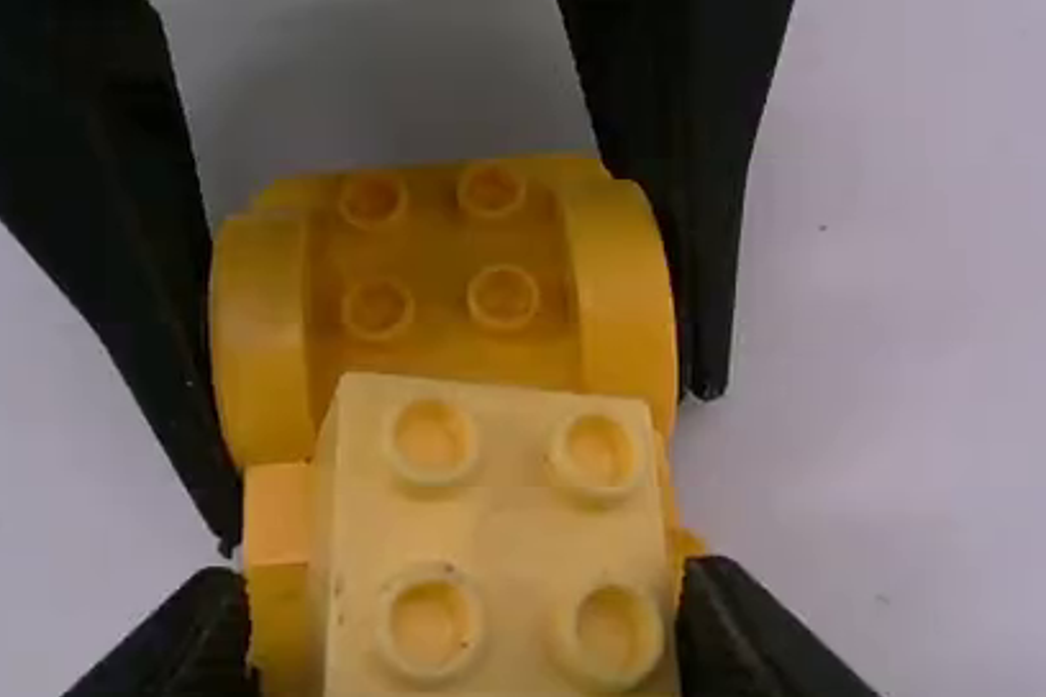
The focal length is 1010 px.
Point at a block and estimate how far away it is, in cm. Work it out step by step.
Pixel: (514, 272)
Opposite edges: (212, 325), (670, 291)
Size in the image = √((670 − 212)² + (325 − 291)²) = 459 px
True size ≈ 5.2 cm
Distance from the camera = focal length × true size / size in the image = 1010 × 5.2 / 459 = 11.4 cm
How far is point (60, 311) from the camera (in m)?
0.156
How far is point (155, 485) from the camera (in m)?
0.143
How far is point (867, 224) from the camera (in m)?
0.160
